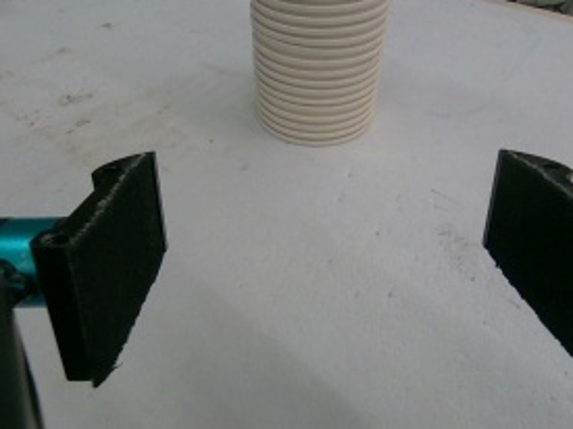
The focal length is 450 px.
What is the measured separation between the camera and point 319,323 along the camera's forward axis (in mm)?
179

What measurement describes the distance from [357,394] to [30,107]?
10.33 inches

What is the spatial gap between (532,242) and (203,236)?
0.480 feet

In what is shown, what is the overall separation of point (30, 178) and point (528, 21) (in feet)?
1.298

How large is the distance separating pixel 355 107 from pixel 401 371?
141 millimetres

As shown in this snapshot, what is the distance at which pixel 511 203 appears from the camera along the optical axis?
0.337ft

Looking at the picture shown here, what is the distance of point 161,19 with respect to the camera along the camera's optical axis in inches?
15.01

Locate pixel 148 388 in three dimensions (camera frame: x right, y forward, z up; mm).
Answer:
(-48, 161, -61)

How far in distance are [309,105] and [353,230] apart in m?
0.072

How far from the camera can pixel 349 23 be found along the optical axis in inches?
8.34

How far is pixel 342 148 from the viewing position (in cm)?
25.5

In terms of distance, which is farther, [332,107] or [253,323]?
[332,107]

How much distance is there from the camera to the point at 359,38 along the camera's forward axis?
21.9 cm

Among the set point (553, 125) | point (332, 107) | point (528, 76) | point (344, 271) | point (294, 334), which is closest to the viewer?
point (294, 334)

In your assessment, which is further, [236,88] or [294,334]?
[236,88]

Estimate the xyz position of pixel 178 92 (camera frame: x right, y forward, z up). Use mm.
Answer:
(-72, 298, 81)

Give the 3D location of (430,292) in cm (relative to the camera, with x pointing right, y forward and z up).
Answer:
(6.0, 18.9, -3.2)

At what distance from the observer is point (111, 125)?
27.2cm

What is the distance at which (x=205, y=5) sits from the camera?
0.403 m

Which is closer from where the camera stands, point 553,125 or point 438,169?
point 438,169

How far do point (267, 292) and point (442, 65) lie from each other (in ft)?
0.752

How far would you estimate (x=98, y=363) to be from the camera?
7.8 centimetres

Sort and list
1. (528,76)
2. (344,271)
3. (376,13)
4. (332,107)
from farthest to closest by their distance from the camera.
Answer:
(528,76) → (332,107) → (376,13) → (344,271)
